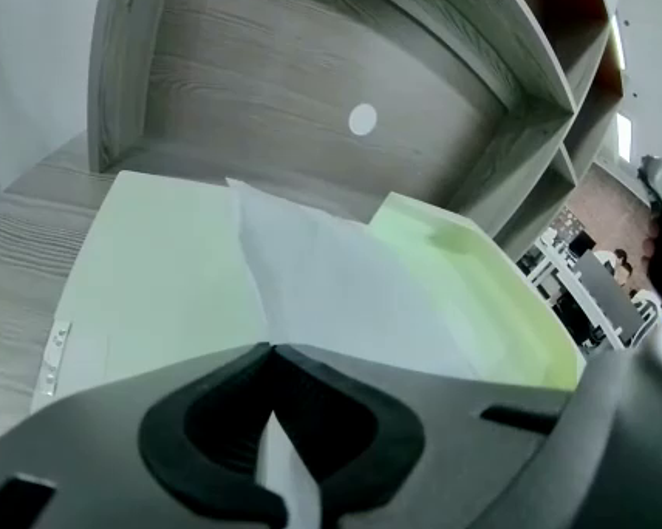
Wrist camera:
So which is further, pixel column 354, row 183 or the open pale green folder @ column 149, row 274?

pixel column 354, row 183

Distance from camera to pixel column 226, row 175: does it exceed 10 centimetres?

yes

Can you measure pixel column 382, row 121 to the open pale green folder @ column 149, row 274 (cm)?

37.4

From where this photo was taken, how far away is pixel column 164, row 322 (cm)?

11.4

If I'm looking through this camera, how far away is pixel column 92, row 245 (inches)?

3.8

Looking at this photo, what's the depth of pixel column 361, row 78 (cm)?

26.9

